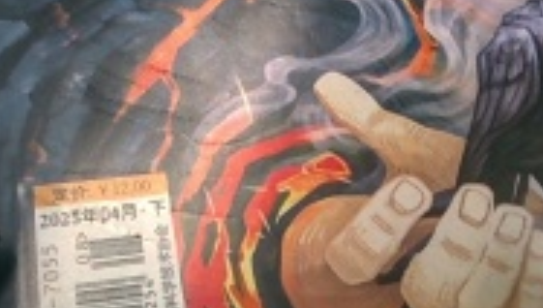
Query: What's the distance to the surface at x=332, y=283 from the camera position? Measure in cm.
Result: It's roughly 8.7 centimeters from the lens.
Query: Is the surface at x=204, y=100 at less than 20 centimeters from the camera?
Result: yes
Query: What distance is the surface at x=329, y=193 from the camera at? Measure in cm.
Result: It's roughly 9.2 centimeters from the lens.
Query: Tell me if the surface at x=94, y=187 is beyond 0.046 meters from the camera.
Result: yes
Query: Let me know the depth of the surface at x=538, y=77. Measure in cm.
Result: Estimated at 10.6 centimeters.
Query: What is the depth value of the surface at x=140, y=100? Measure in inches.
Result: 3.7 inches from the camera.
